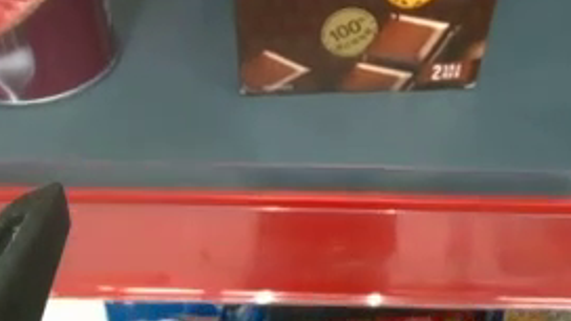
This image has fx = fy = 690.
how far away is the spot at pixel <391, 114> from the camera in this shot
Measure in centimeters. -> 24.9 cm
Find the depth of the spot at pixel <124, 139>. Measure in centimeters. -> 23.8 cm
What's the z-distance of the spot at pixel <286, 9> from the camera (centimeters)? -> 23.6 cm
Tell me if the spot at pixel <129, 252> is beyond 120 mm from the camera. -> yes
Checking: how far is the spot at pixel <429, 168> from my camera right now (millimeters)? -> 227 mm
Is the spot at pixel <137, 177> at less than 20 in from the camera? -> yes
